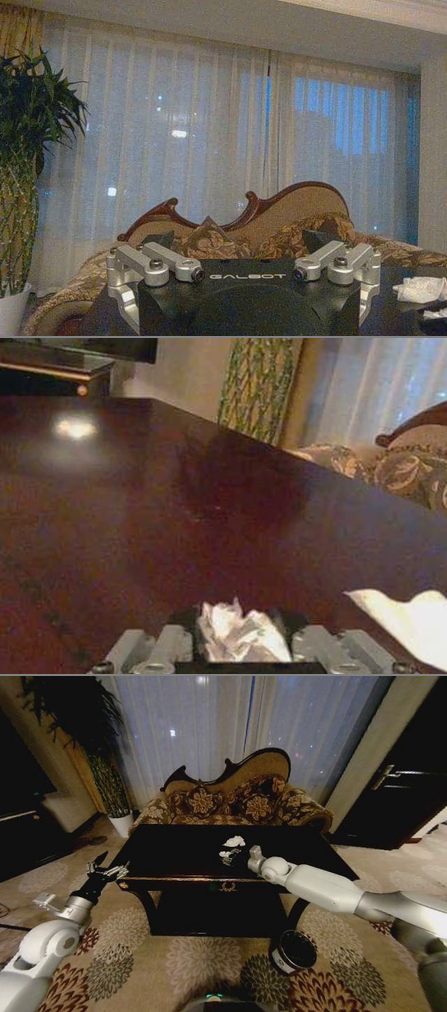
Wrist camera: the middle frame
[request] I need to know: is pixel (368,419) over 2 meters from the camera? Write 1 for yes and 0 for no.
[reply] 1
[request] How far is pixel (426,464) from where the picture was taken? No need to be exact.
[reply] About 141 centimeters
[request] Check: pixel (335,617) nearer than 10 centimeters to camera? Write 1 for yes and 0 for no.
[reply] 0
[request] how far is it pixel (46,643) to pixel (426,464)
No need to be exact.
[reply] About 142 centimeters
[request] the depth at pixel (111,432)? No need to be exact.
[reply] About 54 centimeters
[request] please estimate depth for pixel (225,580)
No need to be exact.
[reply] About 27 centimeters
